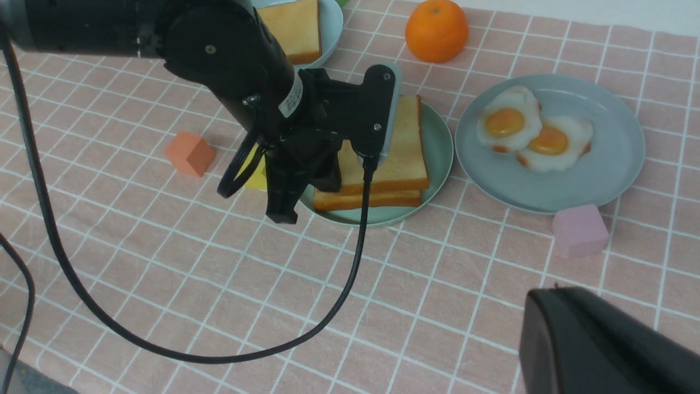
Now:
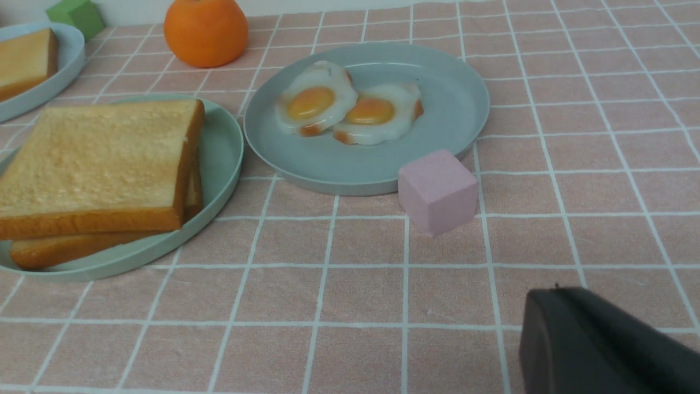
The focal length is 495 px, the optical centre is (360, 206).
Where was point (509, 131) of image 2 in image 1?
[652, 186]
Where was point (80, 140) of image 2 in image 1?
hidden
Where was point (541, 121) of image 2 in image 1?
[680, 183]
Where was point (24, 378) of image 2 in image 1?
[321, 276]
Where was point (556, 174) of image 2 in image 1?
[673, 233]
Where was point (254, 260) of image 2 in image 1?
[448, 241]
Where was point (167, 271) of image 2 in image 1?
[396, 233]
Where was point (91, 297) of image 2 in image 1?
[353, 238]
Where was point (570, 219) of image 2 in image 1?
[667, 272]
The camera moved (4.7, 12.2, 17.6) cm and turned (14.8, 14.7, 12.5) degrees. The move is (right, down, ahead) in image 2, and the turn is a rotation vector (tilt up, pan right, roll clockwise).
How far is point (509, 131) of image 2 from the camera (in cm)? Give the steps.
Match in image 1: (652, 186)
Lens distortion: small
With the camera's turn undone = (652, 186) rotated by (-14.8, -14.7, -12.5) degrees = (506, 266)
Disparity in y = 266 − 131 = 135 px
Pixels from centre = 266 − 206 = 60 px
Depth = (focal length × move down − pixels from centre × move ahead) / disparity = (495 × 12.2 − 60 × 17.6) / 135 = (6039 − 1056) / 135 = 4983 / 135 = 36.9 cm
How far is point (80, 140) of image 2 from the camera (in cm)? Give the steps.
Match in image 1: hidden, so can't triangulate
Estimated depth ≈ 33.4 cm
